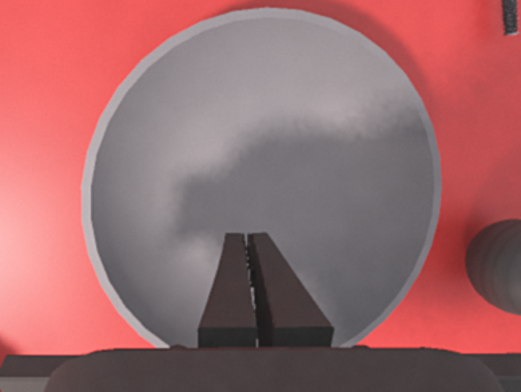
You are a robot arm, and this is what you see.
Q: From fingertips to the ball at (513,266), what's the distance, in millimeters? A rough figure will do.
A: 109 mm in a straight line.
